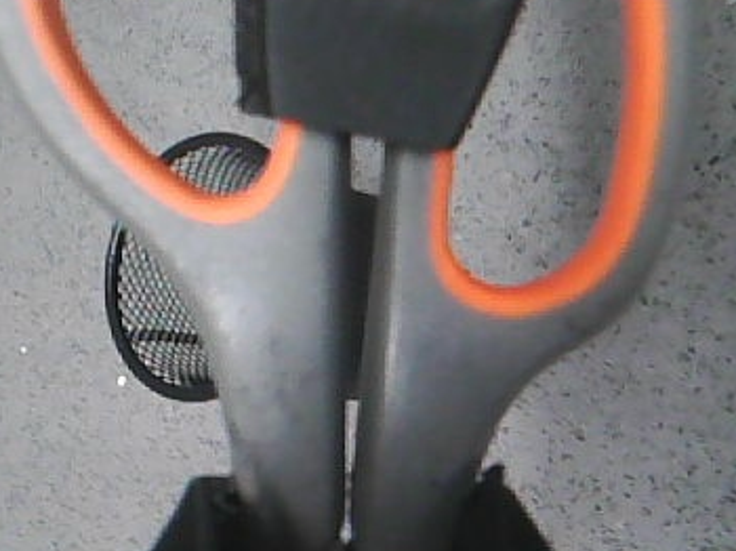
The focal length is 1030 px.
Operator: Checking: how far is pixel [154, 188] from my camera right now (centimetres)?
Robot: Maybe 9.8cm.
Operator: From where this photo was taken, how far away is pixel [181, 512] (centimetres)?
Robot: About 10.2cm.
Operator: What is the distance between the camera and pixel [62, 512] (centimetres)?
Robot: I'd say 48.9cm.
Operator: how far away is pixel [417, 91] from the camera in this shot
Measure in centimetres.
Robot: Estimated at 8.9cm.
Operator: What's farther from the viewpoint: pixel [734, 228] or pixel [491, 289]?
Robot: My answer is pixel [734, 228].
